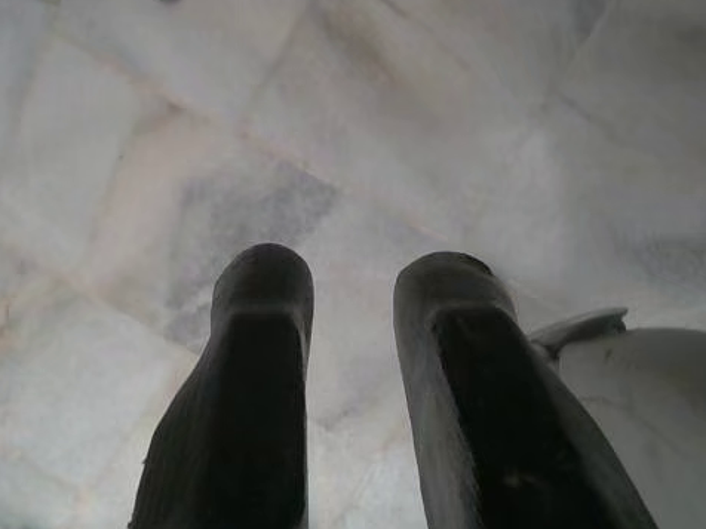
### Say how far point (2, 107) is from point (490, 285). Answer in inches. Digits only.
30.0

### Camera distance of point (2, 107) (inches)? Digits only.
27.0

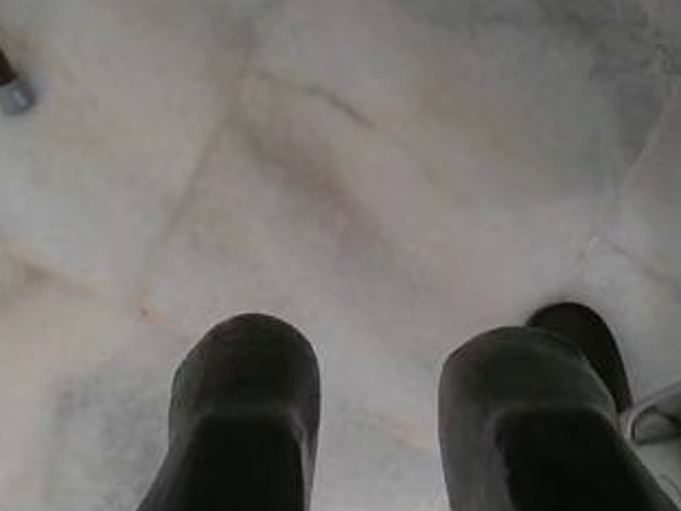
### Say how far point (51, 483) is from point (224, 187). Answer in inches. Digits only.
10.3

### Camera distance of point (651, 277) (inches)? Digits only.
24.0

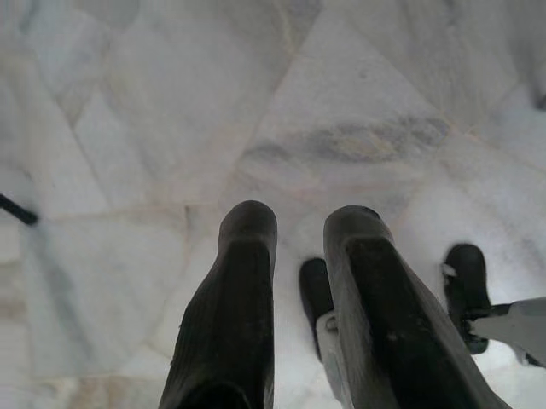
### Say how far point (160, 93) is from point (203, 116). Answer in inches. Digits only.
3.8

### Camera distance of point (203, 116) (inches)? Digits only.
25.6

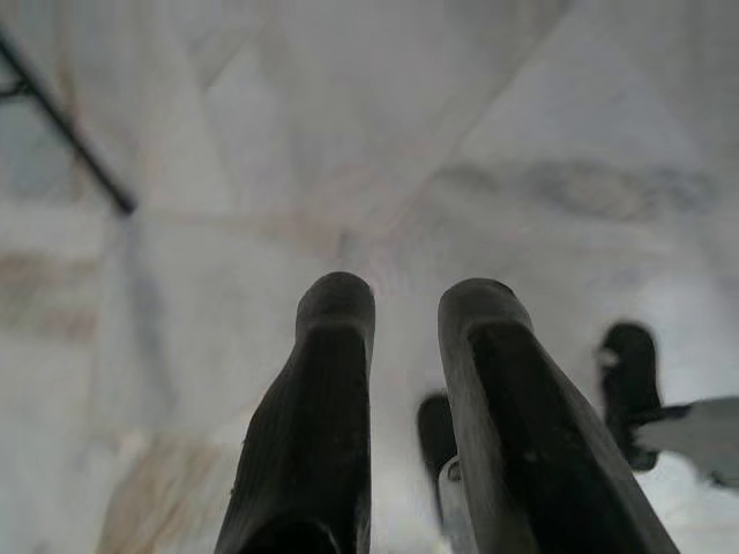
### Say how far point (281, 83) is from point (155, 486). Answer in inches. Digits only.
22.8

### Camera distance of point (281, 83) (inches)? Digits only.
25.5

